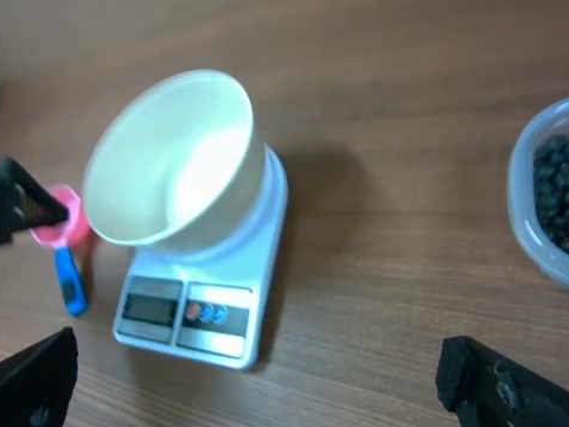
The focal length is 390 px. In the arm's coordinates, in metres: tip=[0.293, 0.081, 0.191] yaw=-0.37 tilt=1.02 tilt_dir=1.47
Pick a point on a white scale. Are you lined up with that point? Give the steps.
White scale: pixel (190, 313)
Going straight down, the gripper lands at: (388, 408)
Gap right in the picture ≈ -0.152 m
Gap up in the picture ≈ 0.075 m
Picture right, in the arm's axes = (cos(yaw), sin(yaw)) = (cos(-0.37), sin(-0.37)) = (0.932, -0.362)
Picture up, in the arm's axes = (-sin(yaw), cos(yaw)) = (0.362, 0.932)
Move = gap right × picture right + gap up × picture up = -0.152 × (0.932, -0.362) + 0.075 × (0.362, 0.932) = (-0.115, 0.125) m
Goal = tip + move = (0.293, 0.081) + (-0.115, 0.125) = (0.178, 0.206) m
Distance to move = √((-0.115)² + 0.125²) = 0.170 m
Lined up (within 0.02 m)? 0.170 ≥ 0.02, so no
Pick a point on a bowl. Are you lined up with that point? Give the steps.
Bowl: pixel (177, 164)
Going straight down, the gripper lands at: (388, 408)
Gap right in the picture ≈ -0.166 m
Gap up in the picture ≈ 0.220 m
Picture right, in the arm's axes = (cos(yaw), sin(yaw)) = (cos(-0.37), sin(-0.37)) = (0.932, -0.362)
Picture up, in the arm's axes = (-sin(yaw), cos(yaw)) = (0.362, 0.932)
Move = gap right × picture right + gap up × picture up = -0.166 × (0.932, -0.362) + 0.220 × (0.362, 0.932) = (-0.075, 0.265) m
Goal = tip + move = (0.293, 0.081) + (-0.075, 0.265) = (0.218, 0.346) m
Distance to move = √((-0.075)² + 0.265²) = 0.275 m
Lined up (within 0.02 m)? 0.275 ≥ 0.02, so no
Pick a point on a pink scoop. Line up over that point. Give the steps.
Pink scoop: pixel (74, 231)
Going straight down, the gripper lands at: (388, 408)
Gap right in the picture ≈ -0.333 m
Gap up in the picture ≈ 0.194 m
Picture right, in the arm's axes = (cos(yaw), sin(yaw)) = (cos(-0.37), sin(-0.37)) = (0.932, -0.362)
Picture up, in the arm's axes = (-sin(yaw), cos(yaw)) = (0.362, 0.932)
Move = gap right × picture right + gap up × picture up = -0.333 × (0.932, -0.362) + 0.194 × (0.362, 0.932) = (-0.240, 0.301) m
Goal = tip + move = (0.293, 0.081) + (-0.240, 0.301) = (0.053, 0.382) m
Distance to move = √((-0.240)² + 0.301²) = 0.385 m
Already lined up (within 0.02 m)? 0.385 ≥ 0.02, so no
